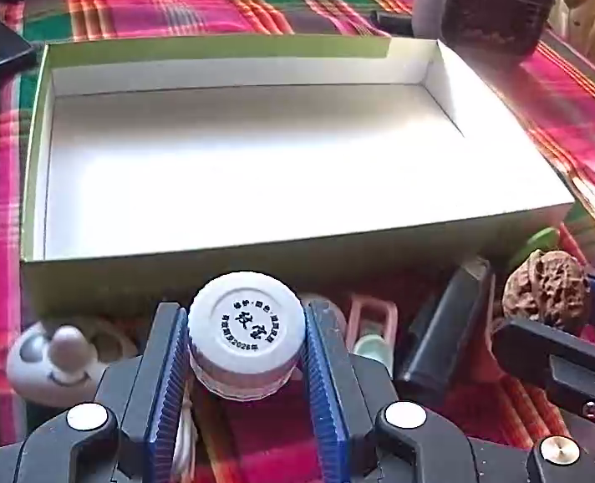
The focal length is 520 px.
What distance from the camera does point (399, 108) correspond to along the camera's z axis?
30.8 cm

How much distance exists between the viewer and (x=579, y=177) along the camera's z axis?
30.6cm

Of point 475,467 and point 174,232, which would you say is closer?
point 475,467

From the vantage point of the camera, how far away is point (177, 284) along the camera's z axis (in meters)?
0.178

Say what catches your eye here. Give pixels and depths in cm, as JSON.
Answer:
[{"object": "small white capped bottle", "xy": [246, 342], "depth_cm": 11.2}, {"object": "shallow green box", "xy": [294, 153], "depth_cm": 26.2}]

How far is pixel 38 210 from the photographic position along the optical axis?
0.613 feet

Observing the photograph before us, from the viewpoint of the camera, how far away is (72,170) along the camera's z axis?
0.223 m

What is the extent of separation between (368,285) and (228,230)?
6.4cm

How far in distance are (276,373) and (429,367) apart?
74 mm

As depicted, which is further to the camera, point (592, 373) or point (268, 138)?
point (268, 138)

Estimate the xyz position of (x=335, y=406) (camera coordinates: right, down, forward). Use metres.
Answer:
(0.007, 0.029, 0.087)

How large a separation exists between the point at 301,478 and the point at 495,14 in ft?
1.116

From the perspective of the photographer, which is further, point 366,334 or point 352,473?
point 366,334

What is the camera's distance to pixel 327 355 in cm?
10.1

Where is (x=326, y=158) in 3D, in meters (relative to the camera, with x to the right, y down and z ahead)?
(0.015, -0.043, 0.263)

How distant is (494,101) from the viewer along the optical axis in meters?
0.269

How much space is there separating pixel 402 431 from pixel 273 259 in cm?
10.8

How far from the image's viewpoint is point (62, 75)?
24.7 centimetres
